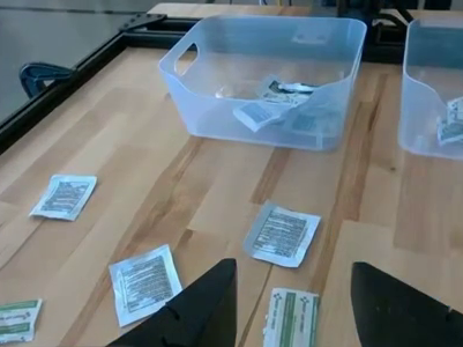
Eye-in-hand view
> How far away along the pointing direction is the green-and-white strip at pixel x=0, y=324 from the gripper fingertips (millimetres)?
Approx. 141 mm
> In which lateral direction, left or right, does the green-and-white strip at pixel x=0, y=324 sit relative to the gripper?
Left
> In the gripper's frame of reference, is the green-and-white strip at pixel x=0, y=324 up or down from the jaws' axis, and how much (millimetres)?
124 mm down
